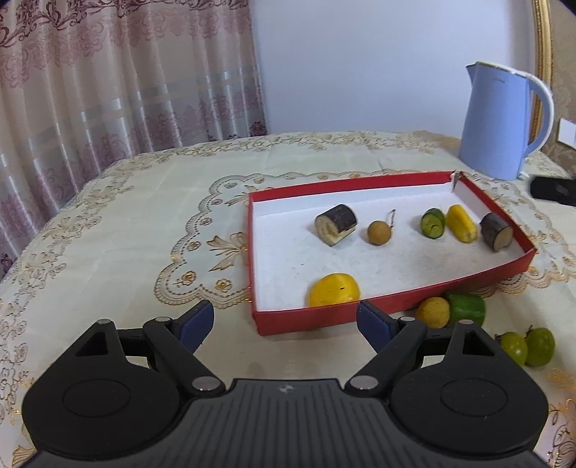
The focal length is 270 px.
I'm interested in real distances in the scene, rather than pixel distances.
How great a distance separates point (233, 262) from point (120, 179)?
44.6 centimetres

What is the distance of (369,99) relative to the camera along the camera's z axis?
1.08 m

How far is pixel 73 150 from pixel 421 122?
139.5 cm

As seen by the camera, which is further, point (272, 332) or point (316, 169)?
point (316, 169)

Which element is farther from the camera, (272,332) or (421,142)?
(421,142)

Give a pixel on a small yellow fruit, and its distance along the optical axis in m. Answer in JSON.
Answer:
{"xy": [434, 311], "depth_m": 0.190}

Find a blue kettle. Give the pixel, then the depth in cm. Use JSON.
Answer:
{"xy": [499, 122], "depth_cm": 35.8}

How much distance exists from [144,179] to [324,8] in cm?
107.1

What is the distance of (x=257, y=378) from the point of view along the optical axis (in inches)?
7.30

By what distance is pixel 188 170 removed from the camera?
0.51 metres

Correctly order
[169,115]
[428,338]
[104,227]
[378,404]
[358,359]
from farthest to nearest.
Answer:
[169,115] > [104,227] > [358,359] > [428,338] > [378,404]

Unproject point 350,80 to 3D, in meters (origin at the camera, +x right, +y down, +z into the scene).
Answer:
(0.296, -0.728, 1.056)

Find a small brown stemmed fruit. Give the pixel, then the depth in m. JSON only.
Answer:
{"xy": [379, 233], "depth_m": 0.277}

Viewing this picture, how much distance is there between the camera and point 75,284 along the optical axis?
0.28m

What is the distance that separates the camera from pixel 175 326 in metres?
0.10

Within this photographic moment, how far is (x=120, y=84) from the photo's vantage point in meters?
0.66

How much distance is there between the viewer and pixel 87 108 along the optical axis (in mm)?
621

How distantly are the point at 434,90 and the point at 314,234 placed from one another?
112.2 centimetres

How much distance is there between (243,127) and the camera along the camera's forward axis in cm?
127.7

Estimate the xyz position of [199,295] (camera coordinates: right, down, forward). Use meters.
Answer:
(-0.087, 0.056, 0.258)

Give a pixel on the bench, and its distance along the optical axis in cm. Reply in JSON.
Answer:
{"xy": [144, 223], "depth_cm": 37.5}
